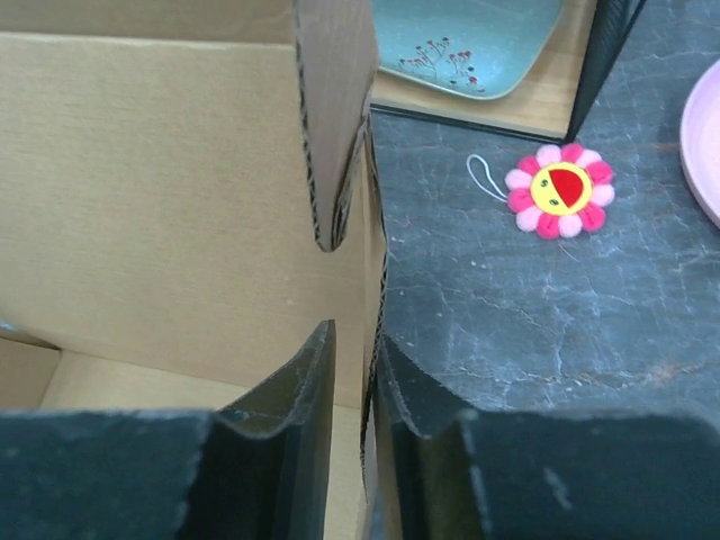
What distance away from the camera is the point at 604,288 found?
0.294 meters

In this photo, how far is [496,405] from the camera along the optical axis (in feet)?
0.916

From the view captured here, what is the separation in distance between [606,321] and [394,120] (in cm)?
21.9

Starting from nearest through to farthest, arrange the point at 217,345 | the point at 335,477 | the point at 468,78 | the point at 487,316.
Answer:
1. the point at 217,345
2. the point at 335,477
3. the point at 487,316
4. the point at 468,78

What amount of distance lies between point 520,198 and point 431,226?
0.065 meters

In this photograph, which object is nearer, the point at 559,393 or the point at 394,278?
the point at 559,393

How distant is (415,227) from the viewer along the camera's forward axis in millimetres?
328

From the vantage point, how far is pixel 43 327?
291mm

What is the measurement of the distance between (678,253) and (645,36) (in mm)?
192

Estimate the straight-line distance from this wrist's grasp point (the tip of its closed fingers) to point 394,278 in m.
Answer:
0.171

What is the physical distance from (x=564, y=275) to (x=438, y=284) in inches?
3.38

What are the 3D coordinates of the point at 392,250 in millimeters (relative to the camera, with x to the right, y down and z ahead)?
(25, -15, 325)

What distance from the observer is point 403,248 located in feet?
1.061

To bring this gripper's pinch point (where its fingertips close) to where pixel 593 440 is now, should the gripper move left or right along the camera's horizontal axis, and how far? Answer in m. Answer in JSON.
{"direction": "right", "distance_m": 0.019}

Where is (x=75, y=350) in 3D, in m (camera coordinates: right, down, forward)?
(-0.208, 0.058, 0.321)

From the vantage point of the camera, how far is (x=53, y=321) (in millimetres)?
276

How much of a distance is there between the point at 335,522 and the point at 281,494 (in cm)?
24.7

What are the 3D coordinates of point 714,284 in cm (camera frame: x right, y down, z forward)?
(23.4, 0.9, 28.5)

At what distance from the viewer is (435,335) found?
0.981 ft

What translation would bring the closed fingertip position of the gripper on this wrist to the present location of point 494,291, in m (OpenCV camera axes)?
(0.096, -0.006, 0.155)

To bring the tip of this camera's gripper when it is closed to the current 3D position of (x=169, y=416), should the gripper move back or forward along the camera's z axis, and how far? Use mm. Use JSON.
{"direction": "back", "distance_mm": 115}

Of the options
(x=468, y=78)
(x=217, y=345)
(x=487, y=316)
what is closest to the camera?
(x=217, y=345)

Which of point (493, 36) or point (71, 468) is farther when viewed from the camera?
point (493, 36)

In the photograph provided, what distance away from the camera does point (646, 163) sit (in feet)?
1.049

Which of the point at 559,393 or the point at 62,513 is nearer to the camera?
the point at 62,513

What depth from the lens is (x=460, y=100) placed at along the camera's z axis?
1.121 ft

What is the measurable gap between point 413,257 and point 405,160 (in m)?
0.082
